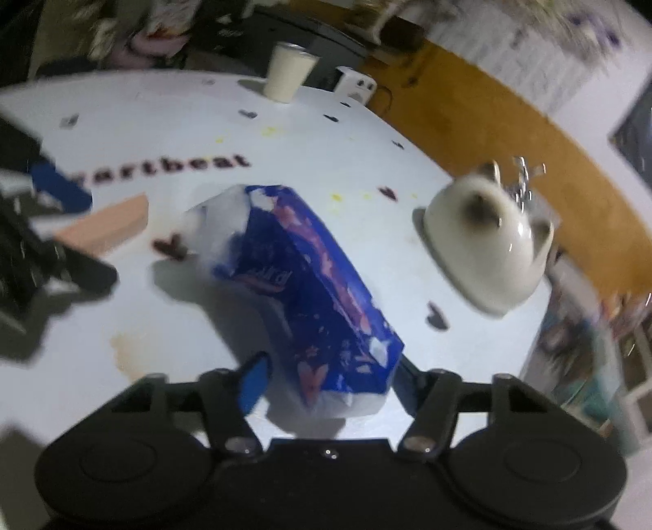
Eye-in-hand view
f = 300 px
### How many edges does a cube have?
Twelve

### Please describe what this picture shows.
A black gripper is positioned at a blue plastic packet on a white table, with a cream animal-shaped ornament, a paper cup and small dark heart shapes nearby.

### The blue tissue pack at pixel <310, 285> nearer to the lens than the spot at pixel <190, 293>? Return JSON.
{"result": true}

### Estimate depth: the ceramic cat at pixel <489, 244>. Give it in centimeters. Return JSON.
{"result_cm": 27.5}

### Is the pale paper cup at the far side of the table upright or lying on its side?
Upright

